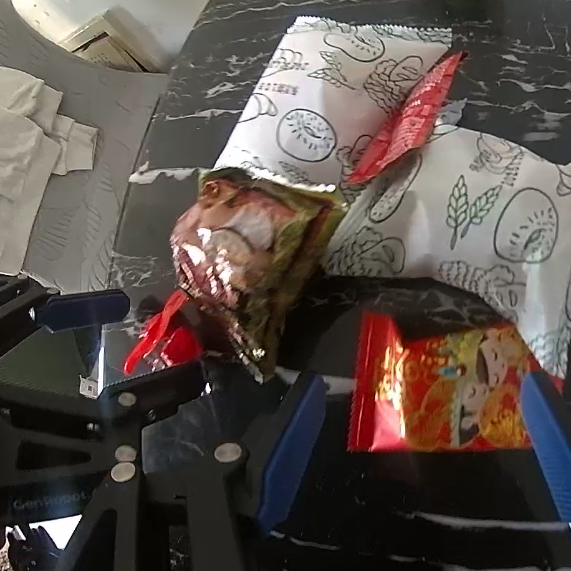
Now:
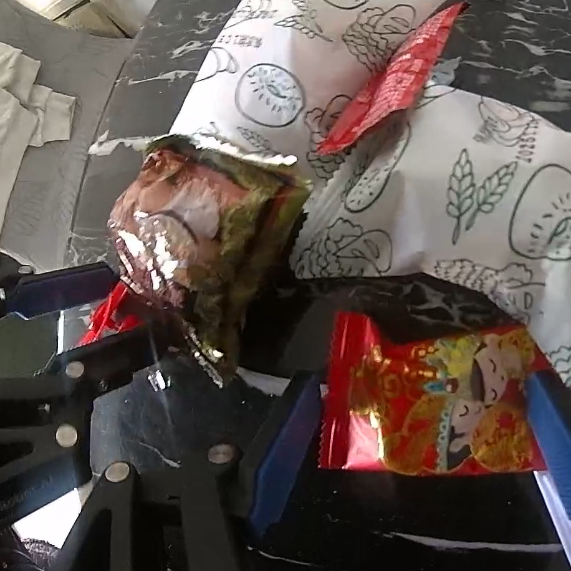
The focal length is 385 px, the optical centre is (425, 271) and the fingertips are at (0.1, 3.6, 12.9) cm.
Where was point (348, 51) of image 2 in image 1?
[369, 97]
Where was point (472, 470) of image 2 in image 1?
[481, 446]
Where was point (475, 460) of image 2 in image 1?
[483, 437]
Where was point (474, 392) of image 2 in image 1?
[480, 376]
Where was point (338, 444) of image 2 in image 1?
[365, 427]
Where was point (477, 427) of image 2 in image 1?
[483, 408]
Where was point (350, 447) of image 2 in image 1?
[375, 430]
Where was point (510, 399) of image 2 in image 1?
[510, 383]
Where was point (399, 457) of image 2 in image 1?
[418, 434]
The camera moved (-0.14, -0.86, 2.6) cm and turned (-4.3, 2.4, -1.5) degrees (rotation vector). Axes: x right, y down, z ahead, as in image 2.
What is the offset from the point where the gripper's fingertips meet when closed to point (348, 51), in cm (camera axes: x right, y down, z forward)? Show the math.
Same point in image 1: (369, 97)
Lens distortion: too large to triangulate
Depth: about 11.1 cm
Right of the camera: about -2.5 cm
Down from the camera: about -7.3 cm
Offset = (right, down, depth) - fingertips = (-2.5, -7.3, 11.1) - (0.1, 3.6, 12.9) = (-2.6, -10.9, -1.8) cm
Would closing now pinch that exact spot? no
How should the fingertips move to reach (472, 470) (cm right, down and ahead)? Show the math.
Same point in image 1: (481, 446)
Lens distortion: too large to triangulate
Depth: about 11.2 cm
Right of the camera: about 1.5 cm
Down from the camera: about 6.4 cm
Offset = (right, down, depth) - fingertips = (1.5, 6.4, 11.2) - (0.1, 3.6, 12.9) = (1.4, 2.8, -1.7) cm
Would closing now pinch that exact spot? no
